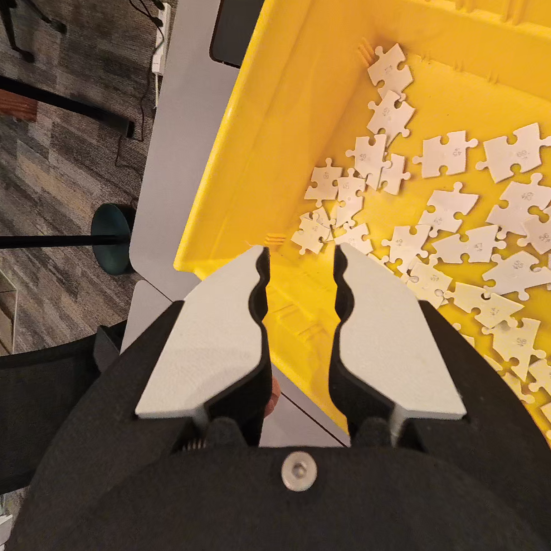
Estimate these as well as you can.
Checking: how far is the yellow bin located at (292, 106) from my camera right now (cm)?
~18.6cm

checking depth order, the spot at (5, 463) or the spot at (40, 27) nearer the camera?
the spot at (5, 463)

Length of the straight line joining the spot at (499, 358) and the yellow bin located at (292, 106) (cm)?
~22.0cm

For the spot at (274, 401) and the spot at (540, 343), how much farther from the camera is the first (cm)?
~12.7cm

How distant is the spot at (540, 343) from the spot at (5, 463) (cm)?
~111.8cm

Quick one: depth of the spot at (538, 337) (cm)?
~17.1cm

